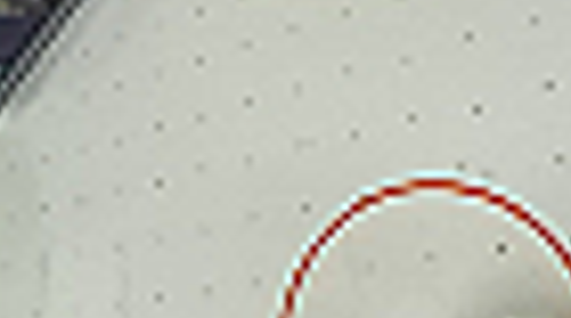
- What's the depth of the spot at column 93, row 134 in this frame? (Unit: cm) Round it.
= 38
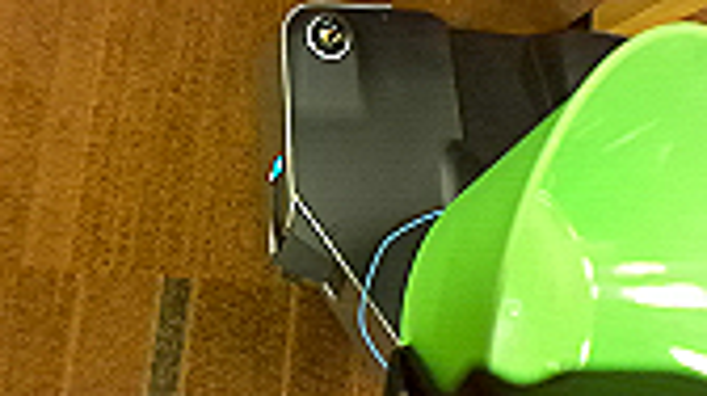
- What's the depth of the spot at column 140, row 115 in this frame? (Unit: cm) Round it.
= 68
